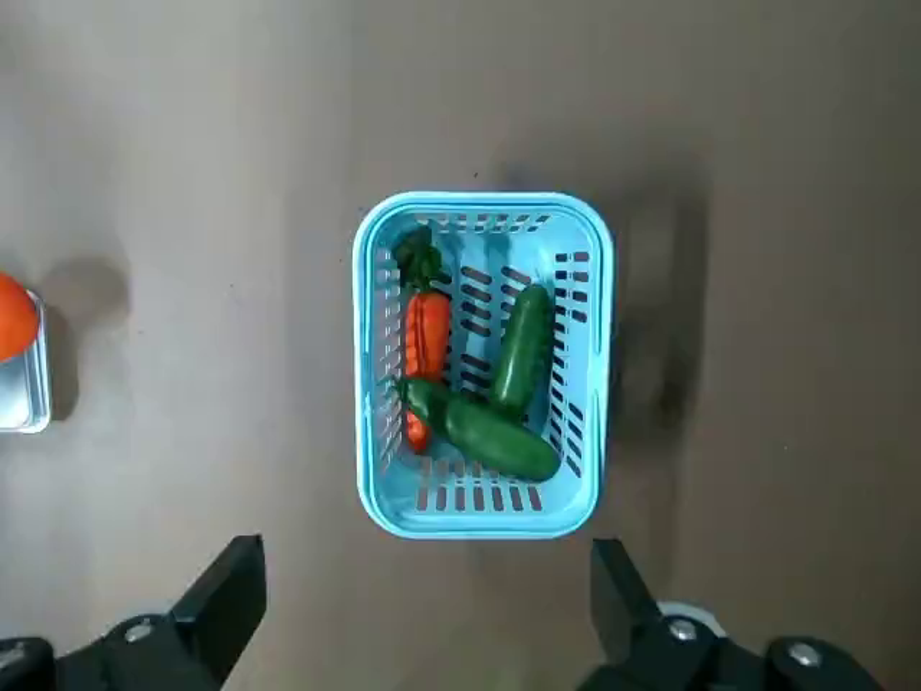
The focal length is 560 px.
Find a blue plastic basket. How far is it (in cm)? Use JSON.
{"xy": [500, 244], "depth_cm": 57.0}
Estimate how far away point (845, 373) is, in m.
0.594
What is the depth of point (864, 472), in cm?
61.1
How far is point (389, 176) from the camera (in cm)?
55.7
